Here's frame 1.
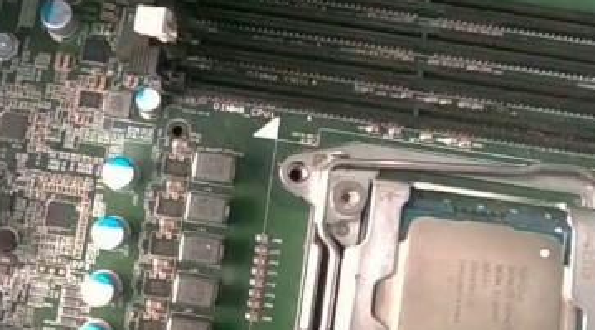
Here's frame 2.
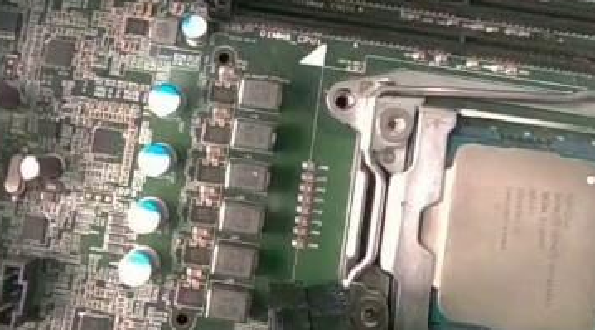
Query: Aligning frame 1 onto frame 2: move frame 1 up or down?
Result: Up.
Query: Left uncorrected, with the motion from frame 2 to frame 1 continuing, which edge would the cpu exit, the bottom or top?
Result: Bottom.
